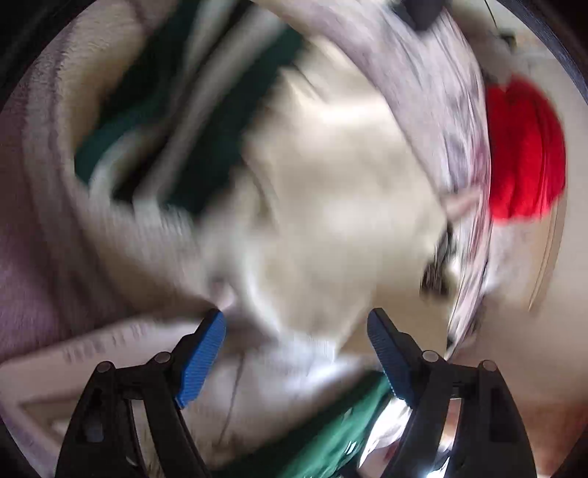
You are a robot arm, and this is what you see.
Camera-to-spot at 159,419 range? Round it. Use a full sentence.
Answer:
Seen from the camera, the spot at 159,419 lies at a depth of 4 cm.
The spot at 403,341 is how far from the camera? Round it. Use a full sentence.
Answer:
Judging by eye, the spot at 403,341 is 8 cm from the camera.
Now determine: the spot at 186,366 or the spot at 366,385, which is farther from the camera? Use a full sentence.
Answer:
Between the spot at 186,366 and the spot at 366,385, the greater distance from the camera belongs to the spot at 366,385.
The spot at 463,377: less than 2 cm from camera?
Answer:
no
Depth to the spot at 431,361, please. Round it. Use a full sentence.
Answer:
Looking through the camera, the spot at 431,361 is about 6 cm away.
